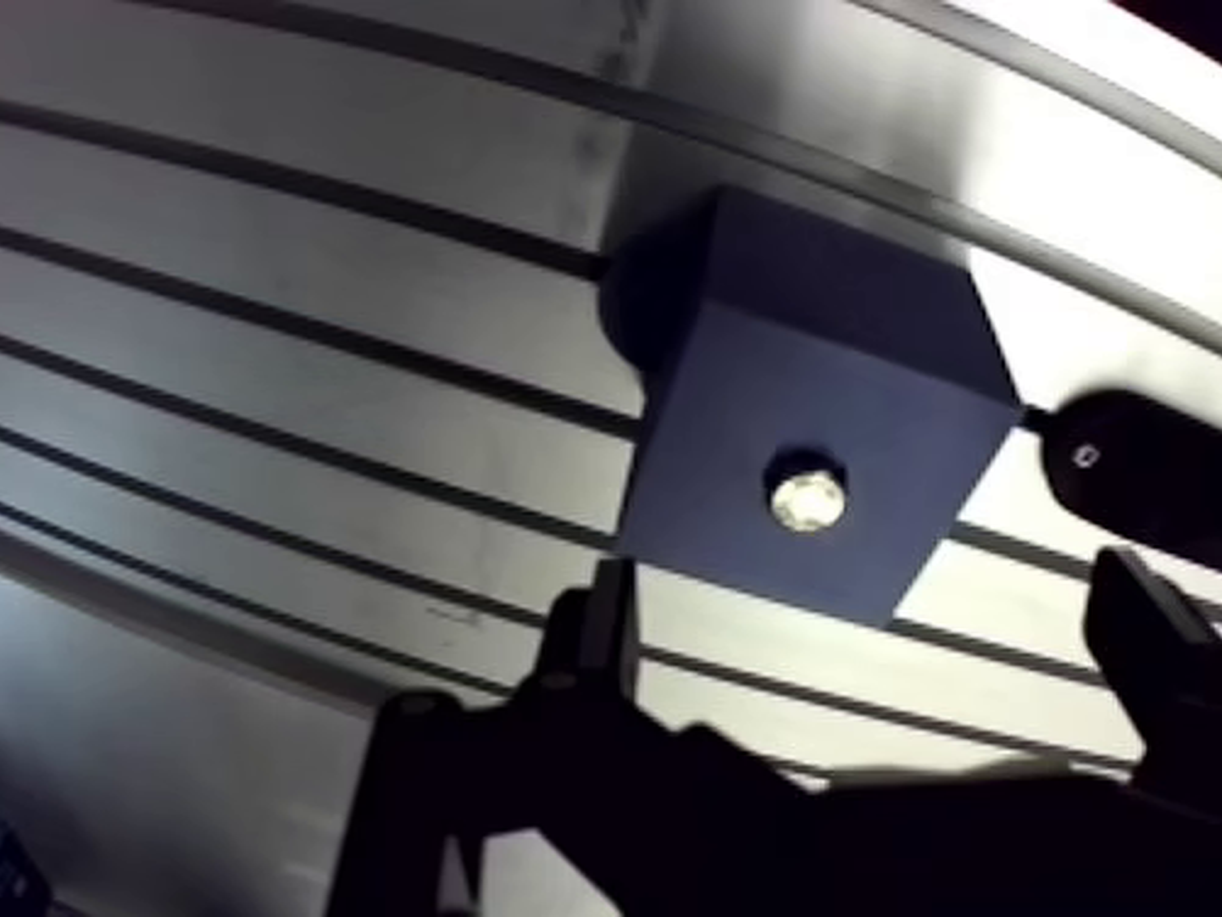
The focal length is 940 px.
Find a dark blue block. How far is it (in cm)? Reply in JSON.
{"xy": [818, 332], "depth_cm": 19.3}
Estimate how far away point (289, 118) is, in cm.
23.6
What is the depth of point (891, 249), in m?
0.244
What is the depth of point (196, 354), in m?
0.289
